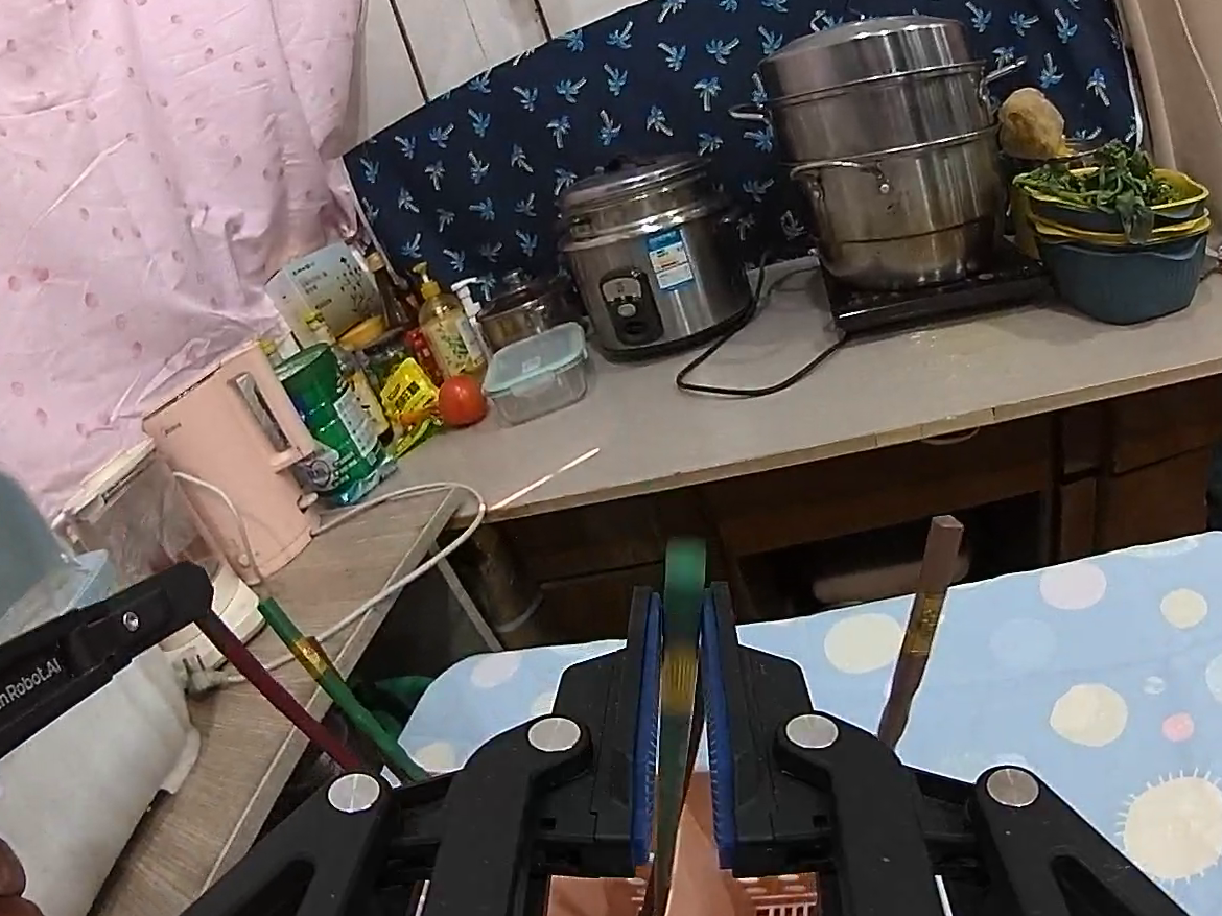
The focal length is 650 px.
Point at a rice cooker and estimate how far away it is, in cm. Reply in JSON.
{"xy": [652, 248], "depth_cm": 83.5}
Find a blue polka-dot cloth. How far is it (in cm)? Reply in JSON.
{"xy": [1161, 682], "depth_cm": 29.0}
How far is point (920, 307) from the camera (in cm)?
73.7
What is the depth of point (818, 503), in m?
0.748
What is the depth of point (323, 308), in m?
1.024
